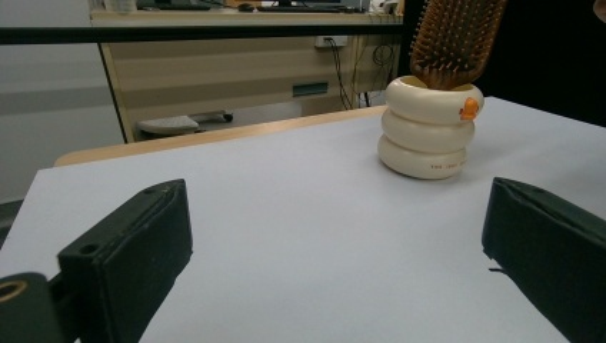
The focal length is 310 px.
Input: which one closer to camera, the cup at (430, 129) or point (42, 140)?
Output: cup at (430, 129)
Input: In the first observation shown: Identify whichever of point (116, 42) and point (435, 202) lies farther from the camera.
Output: point (116, 42)
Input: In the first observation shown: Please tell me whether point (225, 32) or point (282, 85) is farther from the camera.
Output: point (282, 85)
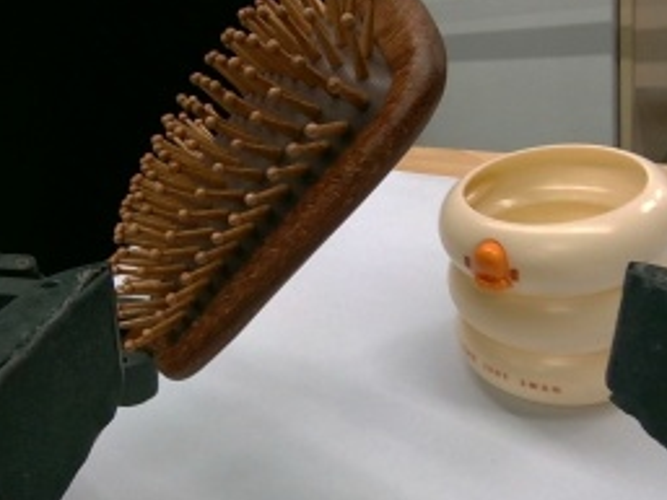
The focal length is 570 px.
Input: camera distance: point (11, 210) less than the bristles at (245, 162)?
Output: no
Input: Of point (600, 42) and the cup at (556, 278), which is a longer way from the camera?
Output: point (600, 42)
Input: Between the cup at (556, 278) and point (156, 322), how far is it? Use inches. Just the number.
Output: 6
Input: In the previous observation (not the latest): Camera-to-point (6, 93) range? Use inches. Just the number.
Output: 41
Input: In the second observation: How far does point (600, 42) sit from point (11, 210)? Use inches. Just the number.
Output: 56
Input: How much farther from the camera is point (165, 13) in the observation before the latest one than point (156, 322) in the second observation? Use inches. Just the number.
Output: 40
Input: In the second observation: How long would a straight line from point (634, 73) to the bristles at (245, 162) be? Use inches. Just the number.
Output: 57
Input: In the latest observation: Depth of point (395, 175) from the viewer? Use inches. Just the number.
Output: 22
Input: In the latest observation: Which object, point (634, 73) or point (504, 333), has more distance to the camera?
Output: point (634, 73)
